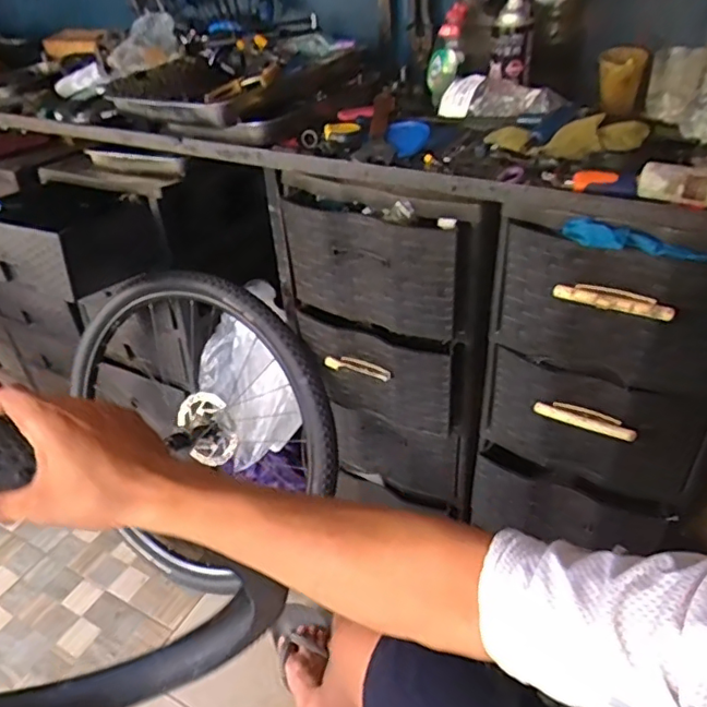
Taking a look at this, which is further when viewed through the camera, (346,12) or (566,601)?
(346,12)

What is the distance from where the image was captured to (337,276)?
3.160 ft

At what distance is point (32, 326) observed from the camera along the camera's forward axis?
1651mm

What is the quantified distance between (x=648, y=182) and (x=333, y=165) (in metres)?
0.410

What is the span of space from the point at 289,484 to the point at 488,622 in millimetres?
1060

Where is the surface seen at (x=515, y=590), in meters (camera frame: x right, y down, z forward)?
(0.099, 0.144, 0.371)

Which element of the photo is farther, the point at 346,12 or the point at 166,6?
the point at 166,6

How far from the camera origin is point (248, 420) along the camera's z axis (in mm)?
1238

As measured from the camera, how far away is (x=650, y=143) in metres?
0.779

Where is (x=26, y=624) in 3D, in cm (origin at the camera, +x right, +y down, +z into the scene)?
(-68.5, 56.9, 127.8)

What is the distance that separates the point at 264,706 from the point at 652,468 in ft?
2.619

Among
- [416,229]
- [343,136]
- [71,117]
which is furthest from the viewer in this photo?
[71,117]

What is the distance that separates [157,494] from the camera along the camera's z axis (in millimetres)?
407

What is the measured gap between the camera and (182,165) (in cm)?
116.0

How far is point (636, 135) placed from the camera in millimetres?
745

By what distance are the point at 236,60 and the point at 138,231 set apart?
1.195 feet

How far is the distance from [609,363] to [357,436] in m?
0.550

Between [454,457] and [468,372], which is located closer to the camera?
[468,372]

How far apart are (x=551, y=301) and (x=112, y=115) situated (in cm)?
79.8

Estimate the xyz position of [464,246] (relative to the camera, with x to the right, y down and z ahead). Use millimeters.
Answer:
(156, -151, 857)

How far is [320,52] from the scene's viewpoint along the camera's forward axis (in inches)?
43.33

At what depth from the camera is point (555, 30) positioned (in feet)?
3.077

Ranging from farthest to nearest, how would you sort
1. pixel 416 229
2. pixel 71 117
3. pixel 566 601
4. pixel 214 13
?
pixel 214 13
pixel 71 117
pixel 416 229
pixel 566 601
